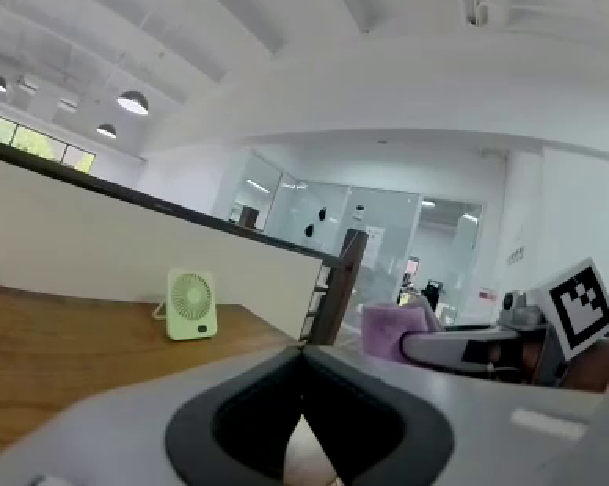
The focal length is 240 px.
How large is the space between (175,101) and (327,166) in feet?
11.79

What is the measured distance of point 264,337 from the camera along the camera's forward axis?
0.66 m

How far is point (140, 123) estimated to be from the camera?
4810mm

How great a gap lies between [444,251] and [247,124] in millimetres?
3839

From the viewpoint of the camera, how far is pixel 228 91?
3572mm

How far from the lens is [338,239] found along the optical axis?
4090mm

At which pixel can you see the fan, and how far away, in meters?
(189, 304), 0.513 meters

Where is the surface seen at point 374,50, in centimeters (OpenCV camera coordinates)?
(77.9, -211.6, 210.4)

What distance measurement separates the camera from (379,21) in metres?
2.13

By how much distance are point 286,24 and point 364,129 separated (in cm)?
220.4

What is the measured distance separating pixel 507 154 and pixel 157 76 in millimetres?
6264

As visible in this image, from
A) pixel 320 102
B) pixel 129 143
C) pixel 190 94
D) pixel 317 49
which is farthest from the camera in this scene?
pixel 129 143

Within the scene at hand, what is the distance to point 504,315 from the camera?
0.20m

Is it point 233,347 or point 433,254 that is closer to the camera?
point 233,347

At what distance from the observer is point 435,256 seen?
3.94 meters

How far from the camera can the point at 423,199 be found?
3480 mm

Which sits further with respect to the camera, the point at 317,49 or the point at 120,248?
the point at 317,49

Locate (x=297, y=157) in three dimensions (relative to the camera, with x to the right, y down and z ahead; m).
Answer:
(-0.143, -1.735, 4.605)
